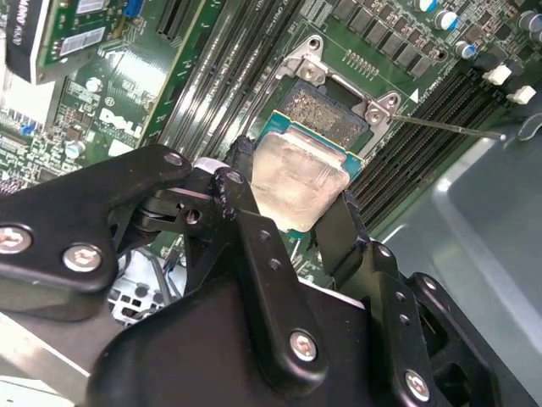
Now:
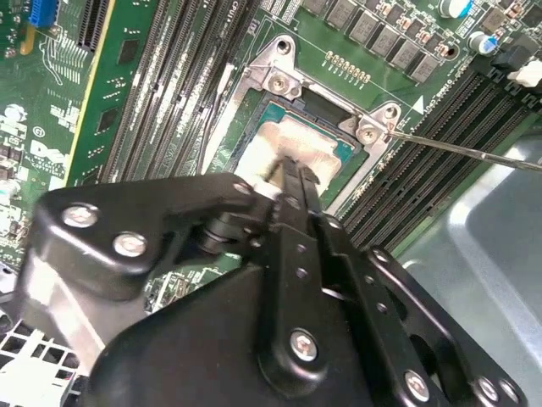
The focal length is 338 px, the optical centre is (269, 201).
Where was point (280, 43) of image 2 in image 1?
[312, 41]
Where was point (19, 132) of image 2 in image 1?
[93, 101]
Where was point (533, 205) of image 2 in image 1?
[498, 177]
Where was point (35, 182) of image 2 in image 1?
[98, 144]
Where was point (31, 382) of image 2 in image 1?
hidden
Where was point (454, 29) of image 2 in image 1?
[444, 38]
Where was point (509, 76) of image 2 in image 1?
[483, 76]
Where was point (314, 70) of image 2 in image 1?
[336, 64]
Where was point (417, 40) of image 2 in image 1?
[416, 44]
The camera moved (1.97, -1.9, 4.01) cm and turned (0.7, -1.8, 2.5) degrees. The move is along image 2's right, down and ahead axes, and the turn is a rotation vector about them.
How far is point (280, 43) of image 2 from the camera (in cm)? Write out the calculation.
In image 1: (312, 41)
Lens distortion: small
Corrected for the turn = (312, 41) rotated by (-0.7, 1.8, -2.5) degrees = (316, 43)
Parallax in x = 316 - 280 = 36 px
Pixels from centre = 316 - 269 = 47 px
Depth = (focal length · move right - pixels from centre · move ahead) / parallax = (338 · 1.97 - 47 · 4.01) / 36 = (665.86 - 188.47) / 36 = 477.39 / 36 = 13.3 cm
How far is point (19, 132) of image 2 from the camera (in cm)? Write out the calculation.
In image 1: (93, 101)
Lens distortion: small
Corrected for the turn = (93, 101) rotated by (-0.7, 1.8, -2.5) degrees = (103, 114)
Parallax in x = 103 - 19 = 84 px
Pixels from centre = 103 - 269 = -166 px
Depth = (focal length · move right - pixels from centre · move ahead) / parallax = (338 · 1.97 - (-166) · 4.01) / 84 = (665.86 - (-665.66)) / 84 = 1331.52 / 84 = 15.9 cm
